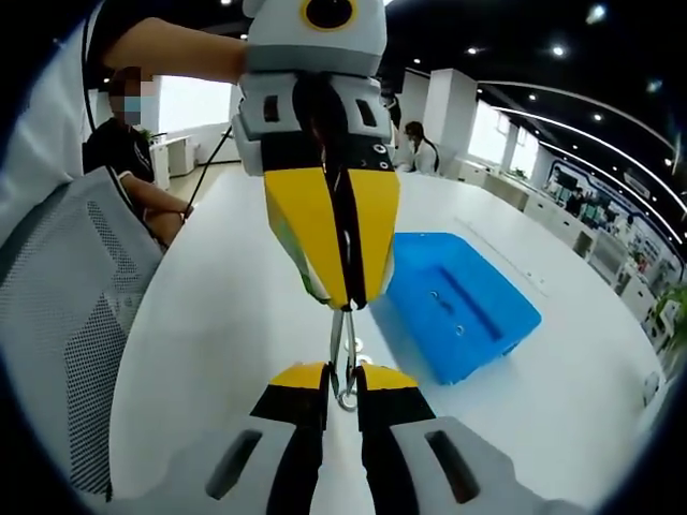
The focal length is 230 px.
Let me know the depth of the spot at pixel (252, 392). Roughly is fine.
13 centimetres

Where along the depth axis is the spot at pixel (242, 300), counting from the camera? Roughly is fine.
21 centimetres

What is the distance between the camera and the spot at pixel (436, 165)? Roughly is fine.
205 centimetres

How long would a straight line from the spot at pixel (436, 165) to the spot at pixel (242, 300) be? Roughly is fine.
235 centimetres

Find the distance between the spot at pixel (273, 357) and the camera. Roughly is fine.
16 centimetres

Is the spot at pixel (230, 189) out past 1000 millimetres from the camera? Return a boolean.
false

